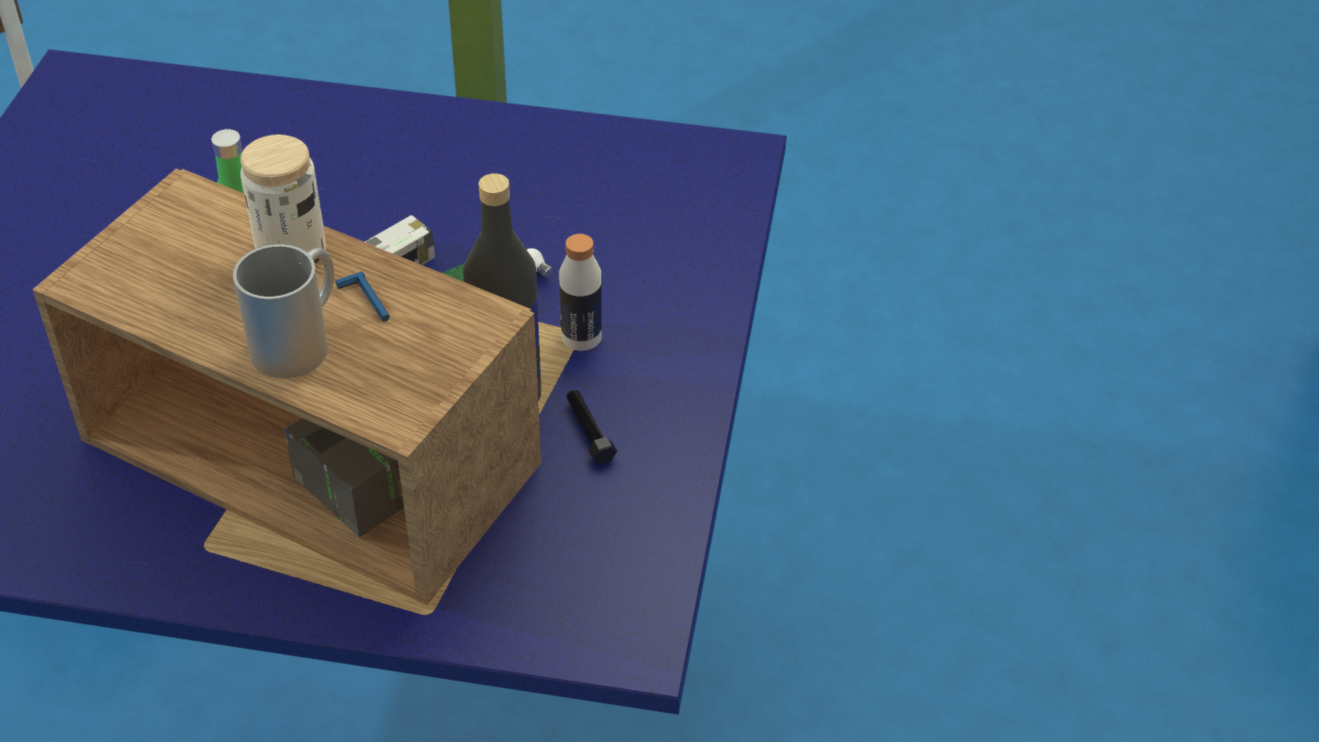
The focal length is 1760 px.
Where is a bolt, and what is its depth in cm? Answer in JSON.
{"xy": [598, 443], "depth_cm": 188.3}
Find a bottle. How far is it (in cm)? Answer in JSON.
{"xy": [580, 295], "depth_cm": 195.3}
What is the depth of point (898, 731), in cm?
274.7
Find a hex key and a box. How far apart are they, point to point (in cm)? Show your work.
Hex key: at (366, 291), depth ≈ 174.1 cm
Box: at (345, 475), depth ≈ 176.1 cm
Difference in the image plane ≈ 18.5 cm
Depth difference = 176.1 - 174.1 = 2.0 cm
Total distance = √(difference in the image plane² + depth difference²) = √(18.5² + 2.0²) = 18.6 cm
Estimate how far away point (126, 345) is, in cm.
189.6
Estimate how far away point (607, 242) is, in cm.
214.7
